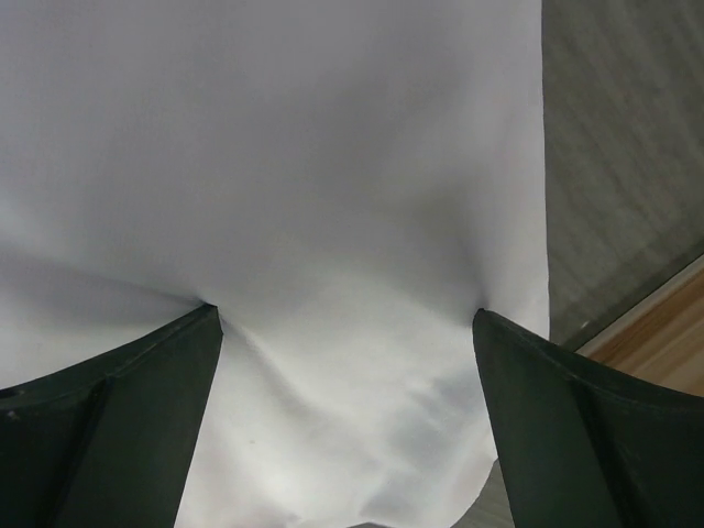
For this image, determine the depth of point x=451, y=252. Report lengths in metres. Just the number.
0.139

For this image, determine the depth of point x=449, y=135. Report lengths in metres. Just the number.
0.121

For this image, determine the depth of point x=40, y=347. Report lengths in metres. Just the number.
0.131

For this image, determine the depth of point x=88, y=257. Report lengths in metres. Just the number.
0.118

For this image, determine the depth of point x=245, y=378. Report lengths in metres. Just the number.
0.155

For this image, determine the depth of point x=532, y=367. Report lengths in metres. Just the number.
0.100

